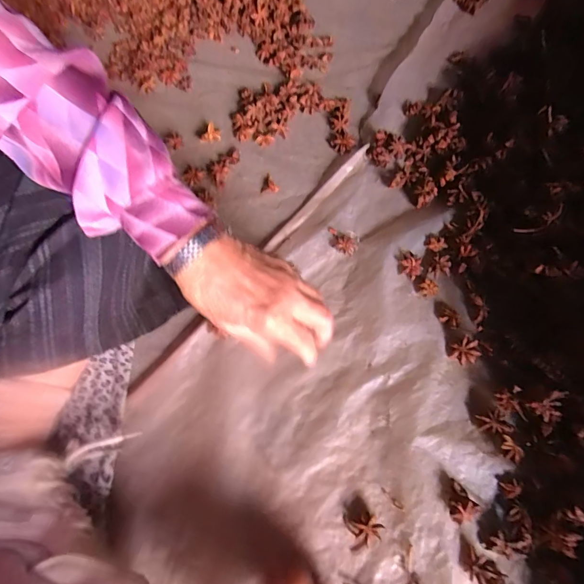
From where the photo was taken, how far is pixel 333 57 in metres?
0.581

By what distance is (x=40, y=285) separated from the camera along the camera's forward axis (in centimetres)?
34.3

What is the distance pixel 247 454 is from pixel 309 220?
0.268 m

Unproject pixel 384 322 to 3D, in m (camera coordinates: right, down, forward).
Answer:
(0.100, 0.034, 0.405)

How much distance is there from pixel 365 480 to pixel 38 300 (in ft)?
1.116

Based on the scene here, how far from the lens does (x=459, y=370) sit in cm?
38.8

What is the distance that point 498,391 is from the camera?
1.195ft

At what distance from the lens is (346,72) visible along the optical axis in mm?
571

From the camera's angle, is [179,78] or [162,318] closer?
[162,318]

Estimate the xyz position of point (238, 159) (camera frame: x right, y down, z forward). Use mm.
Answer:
(-69, -175, 506)

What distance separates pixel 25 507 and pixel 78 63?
34.1 centimetres

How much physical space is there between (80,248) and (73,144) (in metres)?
0.111

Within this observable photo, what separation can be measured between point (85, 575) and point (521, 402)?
387 millimetres

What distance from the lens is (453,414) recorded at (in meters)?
0.368

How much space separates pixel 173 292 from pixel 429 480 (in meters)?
0.323

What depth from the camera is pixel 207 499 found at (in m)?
0.364

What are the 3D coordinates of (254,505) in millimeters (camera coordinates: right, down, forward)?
(-34, 201, 357)

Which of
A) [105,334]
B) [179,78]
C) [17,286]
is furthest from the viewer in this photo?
[179,78]

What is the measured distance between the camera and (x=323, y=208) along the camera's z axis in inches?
18.39

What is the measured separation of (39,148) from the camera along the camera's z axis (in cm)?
27.8

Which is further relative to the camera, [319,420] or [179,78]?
[179,78]

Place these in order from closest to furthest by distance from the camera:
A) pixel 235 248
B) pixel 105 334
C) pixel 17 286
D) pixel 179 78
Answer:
pixel 235 248
pixel 17 286
pixel 105 334
pixel 179 78

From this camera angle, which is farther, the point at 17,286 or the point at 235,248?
the point at 17,286
